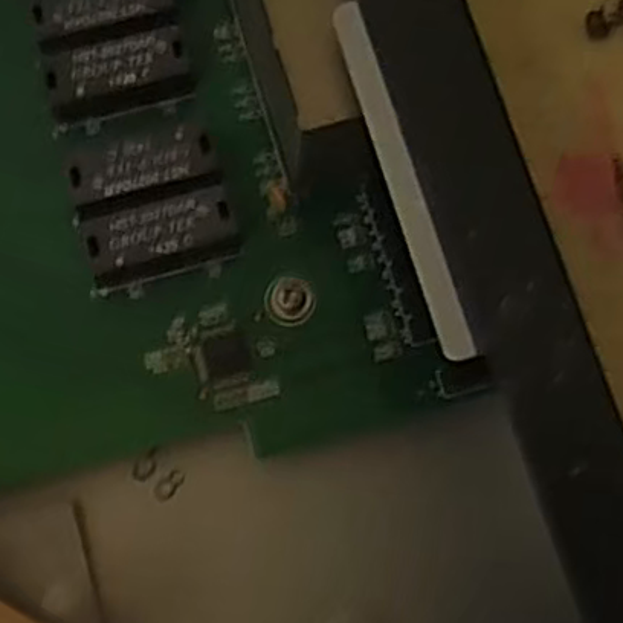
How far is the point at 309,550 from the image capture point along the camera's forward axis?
6.31 inches

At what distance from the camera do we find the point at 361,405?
0.520 feet

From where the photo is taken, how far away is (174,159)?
0.157 meters

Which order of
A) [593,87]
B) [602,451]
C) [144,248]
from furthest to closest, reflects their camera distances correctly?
[593,87] → [144,248] → [602,451]

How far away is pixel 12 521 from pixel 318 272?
66 mm

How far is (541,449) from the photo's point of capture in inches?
4.79

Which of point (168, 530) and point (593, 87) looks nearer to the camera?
point (168, 530)

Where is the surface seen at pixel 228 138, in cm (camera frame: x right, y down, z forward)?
(-1.5, -3.1, 16.6)

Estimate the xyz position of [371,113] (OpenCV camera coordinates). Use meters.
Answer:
(0.009, -0.028, 0.135)

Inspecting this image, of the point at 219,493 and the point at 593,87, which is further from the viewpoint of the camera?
the point at 593,87

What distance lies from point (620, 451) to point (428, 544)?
4.6 centimetres

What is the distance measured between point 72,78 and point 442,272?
7.5 centimetres

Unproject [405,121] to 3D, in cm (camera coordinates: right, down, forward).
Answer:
(1.3, -2.7, 13.4)

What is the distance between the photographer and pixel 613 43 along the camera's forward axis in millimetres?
183

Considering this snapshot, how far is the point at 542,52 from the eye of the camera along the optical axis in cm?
18.3

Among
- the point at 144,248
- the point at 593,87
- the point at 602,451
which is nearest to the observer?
the point at 602,451

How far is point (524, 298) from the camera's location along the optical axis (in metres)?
0.126

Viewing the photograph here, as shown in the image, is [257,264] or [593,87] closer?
[257,264]

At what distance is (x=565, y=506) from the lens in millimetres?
120

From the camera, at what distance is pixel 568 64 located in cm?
18.3

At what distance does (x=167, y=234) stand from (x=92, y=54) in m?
0.035

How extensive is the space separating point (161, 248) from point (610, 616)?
3.38 inches

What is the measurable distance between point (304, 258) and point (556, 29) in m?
0.070
